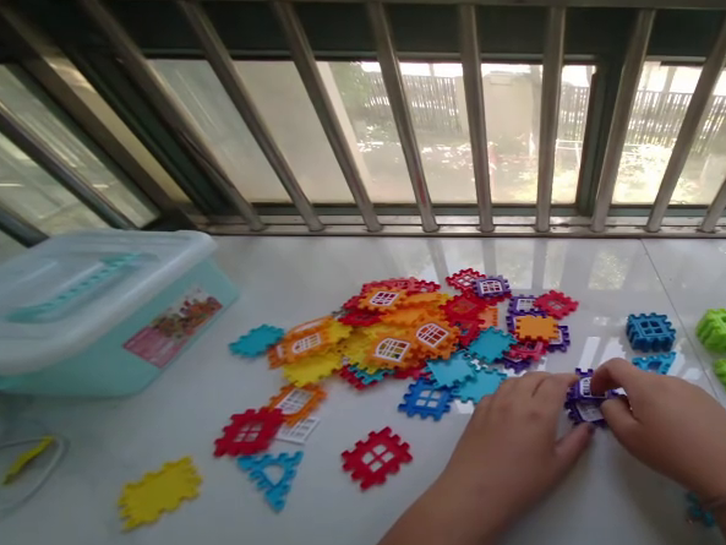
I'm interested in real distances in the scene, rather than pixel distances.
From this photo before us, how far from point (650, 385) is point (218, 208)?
803 mm

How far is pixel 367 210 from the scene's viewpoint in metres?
0.69

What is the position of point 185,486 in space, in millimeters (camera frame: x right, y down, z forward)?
(-141, 250, 435)

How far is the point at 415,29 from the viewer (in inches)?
19.44

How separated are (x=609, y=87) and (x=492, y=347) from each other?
1.620 ft

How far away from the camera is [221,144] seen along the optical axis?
7.136 feet

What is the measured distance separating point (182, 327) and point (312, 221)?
28.6 cm

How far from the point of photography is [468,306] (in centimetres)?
50.9

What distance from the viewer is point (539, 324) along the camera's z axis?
42.5 cm

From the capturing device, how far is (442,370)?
1.429 ft

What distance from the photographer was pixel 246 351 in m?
0.56

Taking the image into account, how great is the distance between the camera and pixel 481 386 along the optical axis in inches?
16.14

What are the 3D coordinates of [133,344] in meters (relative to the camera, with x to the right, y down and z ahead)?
(-0.216, 0.099, 0.534)

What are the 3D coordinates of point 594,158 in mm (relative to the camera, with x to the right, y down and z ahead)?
(346, -243, 517)

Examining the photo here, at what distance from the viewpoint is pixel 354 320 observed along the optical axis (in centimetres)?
52.3
